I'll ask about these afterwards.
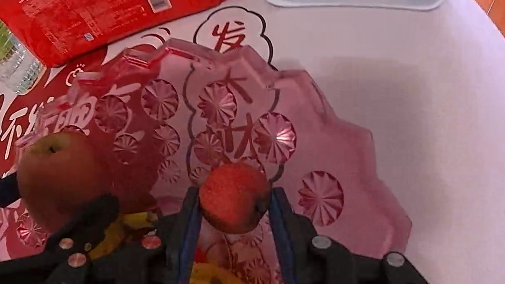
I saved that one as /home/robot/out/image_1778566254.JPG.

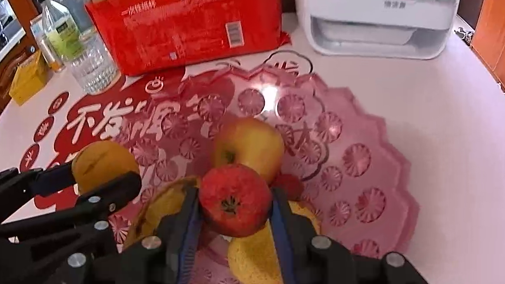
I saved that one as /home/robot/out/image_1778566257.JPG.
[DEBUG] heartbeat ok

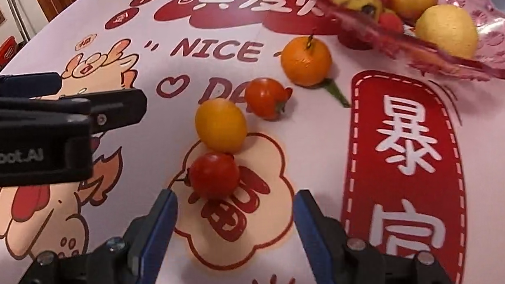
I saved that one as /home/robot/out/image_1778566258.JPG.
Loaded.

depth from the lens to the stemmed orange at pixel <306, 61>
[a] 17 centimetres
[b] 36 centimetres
a
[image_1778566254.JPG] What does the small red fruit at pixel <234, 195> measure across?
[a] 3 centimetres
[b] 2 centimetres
a
